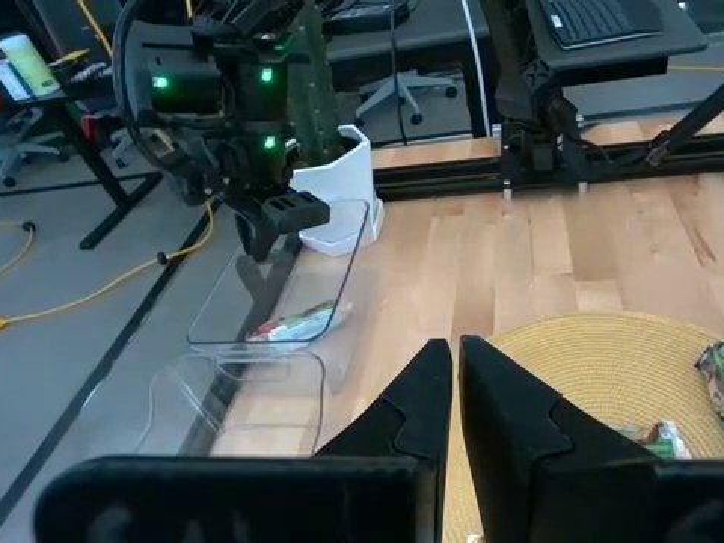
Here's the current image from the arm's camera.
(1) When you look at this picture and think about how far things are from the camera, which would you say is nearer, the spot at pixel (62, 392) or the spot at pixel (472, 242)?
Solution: That's the spot at pixel (472, 242).
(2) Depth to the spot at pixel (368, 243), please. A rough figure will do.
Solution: The camera is 73cm from the spot at pixel (368, 243).
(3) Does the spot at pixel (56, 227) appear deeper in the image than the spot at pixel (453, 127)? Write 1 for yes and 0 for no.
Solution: 1
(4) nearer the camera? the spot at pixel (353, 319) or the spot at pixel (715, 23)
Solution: the spot at pixel (353, 319)
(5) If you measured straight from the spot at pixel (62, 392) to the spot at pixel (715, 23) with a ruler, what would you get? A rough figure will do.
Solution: Around 411cm, point to point.
